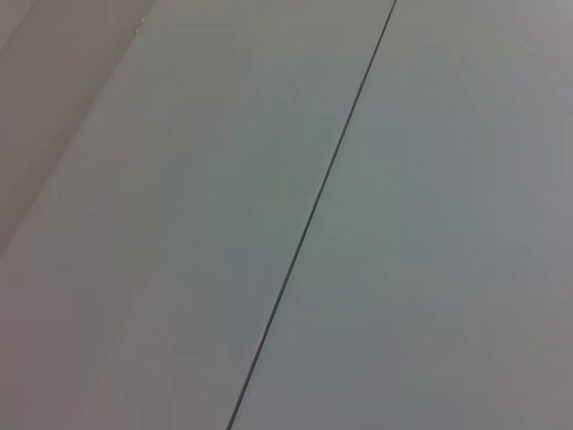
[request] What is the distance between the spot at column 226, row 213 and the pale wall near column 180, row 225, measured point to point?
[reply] They're about 5 centimeters apart.
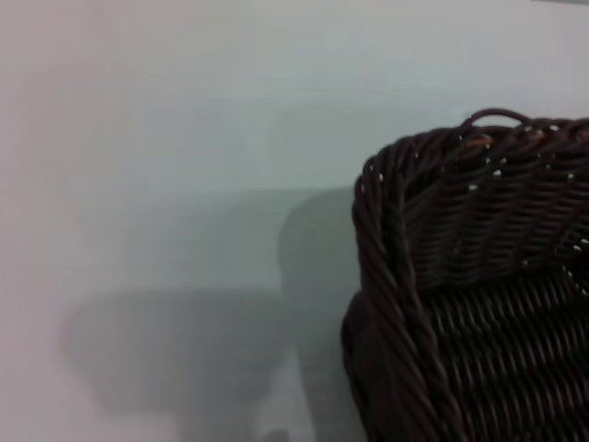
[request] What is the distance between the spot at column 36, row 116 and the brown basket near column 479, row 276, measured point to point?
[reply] They're about 30 centimeters apart.
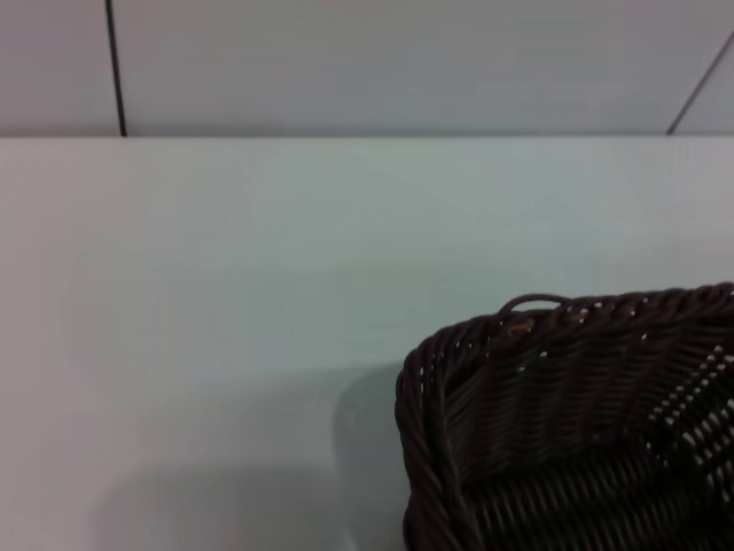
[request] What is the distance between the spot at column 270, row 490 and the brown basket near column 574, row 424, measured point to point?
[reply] They're about 17 centimeters apart.
